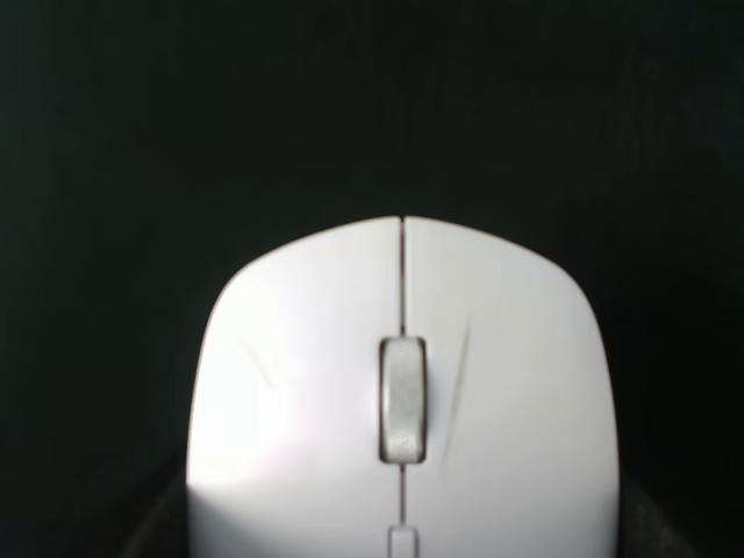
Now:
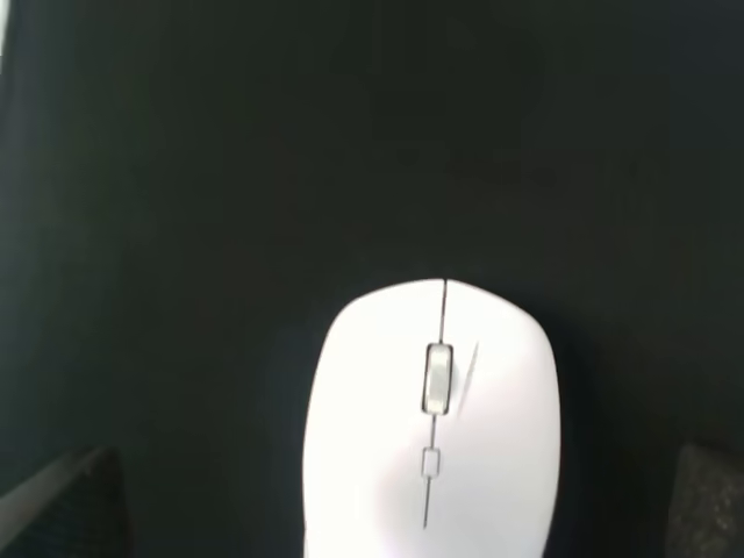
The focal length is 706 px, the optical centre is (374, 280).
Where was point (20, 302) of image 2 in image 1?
out of view
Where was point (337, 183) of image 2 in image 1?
[324, 84]
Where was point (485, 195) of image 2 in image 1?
[516, 92]
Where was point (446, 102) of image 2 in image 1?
out of view
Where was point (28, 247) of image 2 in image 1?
out of view
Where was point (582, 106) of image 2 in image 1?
out of view
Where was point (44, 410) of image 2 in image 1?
out of view
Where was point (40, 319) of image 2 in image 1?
out of view
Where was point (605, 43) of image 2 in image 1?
out of view
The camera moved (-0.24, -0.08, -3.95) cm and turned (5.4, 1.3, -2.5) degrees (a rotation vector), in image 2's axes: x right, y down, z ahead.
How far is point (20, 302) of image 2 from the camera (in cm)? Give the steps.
Same point in image 1: out of view, so can't triangulate
Depth by eye ≈ 19.6 cm
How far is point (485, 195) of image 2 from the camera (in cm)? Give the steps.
Same point in image 1: (516, 92)
Lens distortion: small
Corrected for the turn = (516, 92) rotated by (-5.4, -1.3, 2.5) degrees = (503, 168)
Shift in y = 168 − 195 = -27 px
Pixels from centre = 168 − 280 = -112 px
Depth = (focal length × move down − pixels from centre × move ahead) ÷ shift = (706 × (-0.08) − (-112) × (-3.95)) ÷ (-27) = (-56.48 − 442.4) ÷ (-27) = -498.88 ÷ (-27) = 18.5 cm
